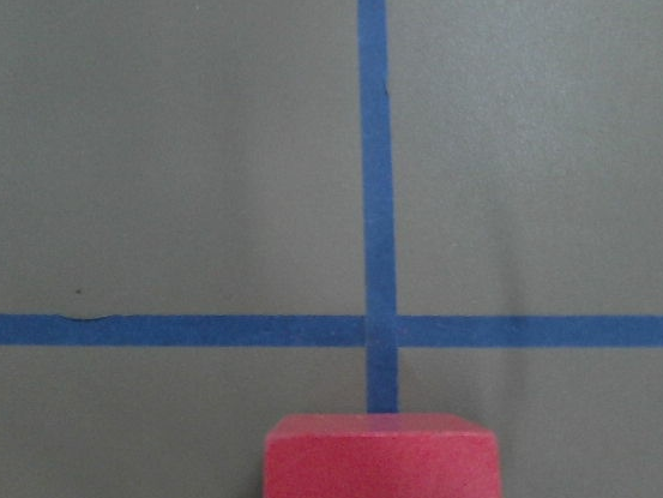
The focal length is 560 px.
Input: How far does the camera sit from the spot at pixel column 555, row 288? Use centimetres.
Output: Roughly 18 centimetres from the viewpoint.
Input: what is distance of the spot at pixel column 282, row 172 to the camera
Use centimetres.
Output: Estimated at 19 centimetres.
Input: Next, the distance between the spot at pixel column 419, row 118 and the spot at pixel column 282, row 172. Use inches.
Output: Straight line: 2 inches.
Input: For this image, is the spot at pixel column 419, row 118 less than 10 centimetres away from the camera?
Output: No
